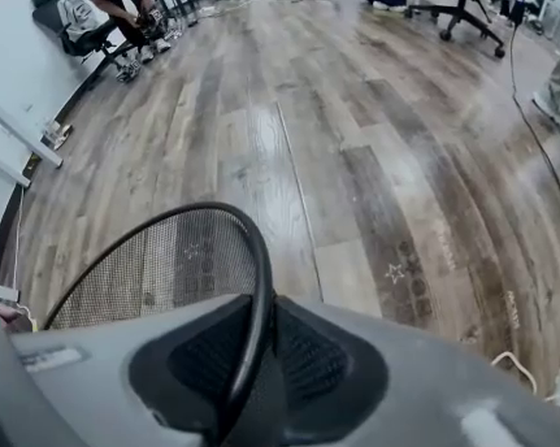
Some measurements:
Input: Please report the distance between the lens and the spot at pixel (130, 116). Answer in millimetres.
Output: about 713 millimetres
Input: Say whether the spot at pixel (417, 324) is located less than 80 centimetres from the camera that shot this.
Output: yep
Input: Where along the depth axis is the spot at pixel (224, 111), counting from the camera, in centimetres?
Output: about 58.5 centimetres
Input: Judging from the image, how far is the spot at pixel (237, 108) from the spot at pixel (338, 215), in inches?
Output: about 19.1 inches
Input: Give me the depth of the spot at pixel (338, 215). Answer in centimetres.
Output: about 40.0 centimetres
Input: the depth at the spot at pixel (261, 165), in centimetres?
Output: about 47.3 centimetres
